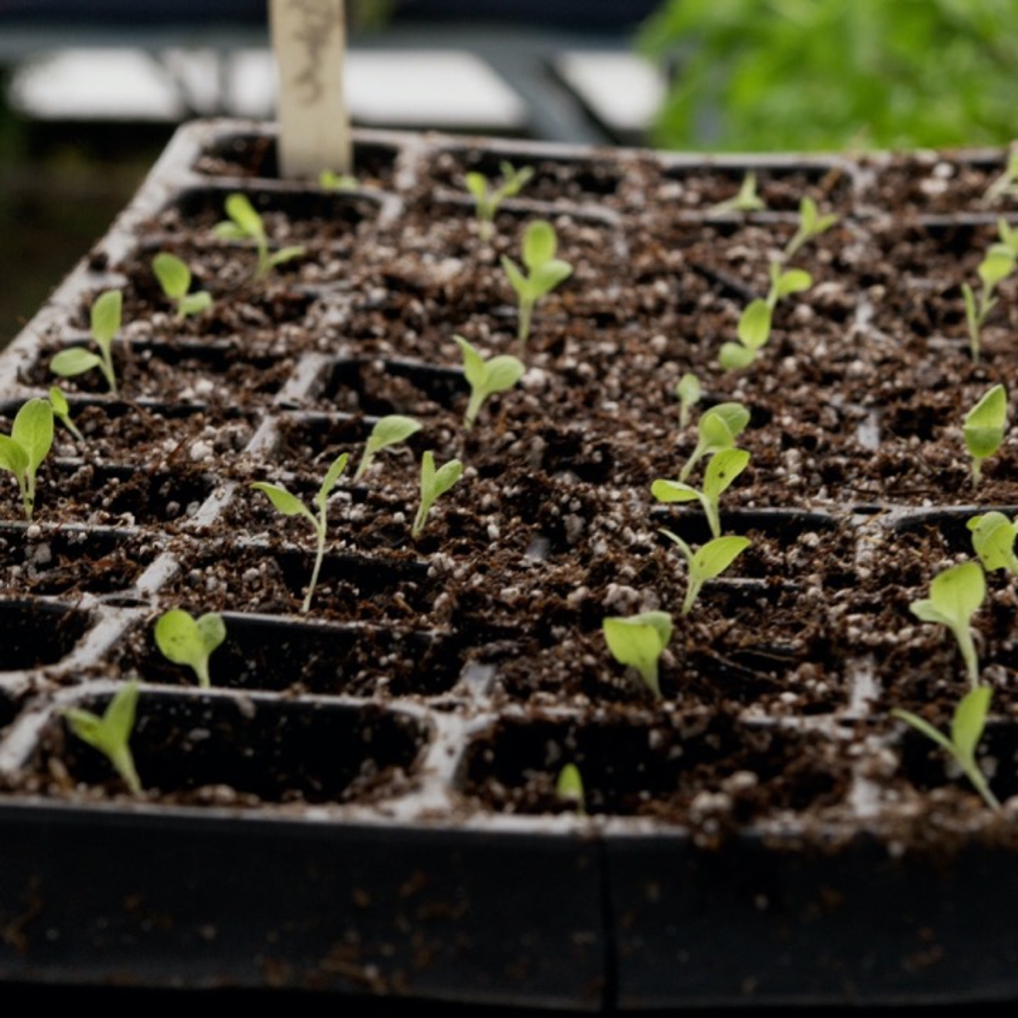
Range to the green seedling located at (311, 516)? ~14.7 inches
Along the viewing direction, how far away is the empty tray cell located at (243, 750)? ~13.3 inches
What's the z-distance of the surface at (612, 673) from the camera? ~13.6 inches
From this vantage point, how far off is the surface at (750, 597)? ~14.5 inches
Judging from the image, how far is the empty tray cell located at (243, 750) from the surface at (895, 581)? ~3.8 inches
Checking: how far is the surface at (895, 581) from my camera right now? ~14.5 inches
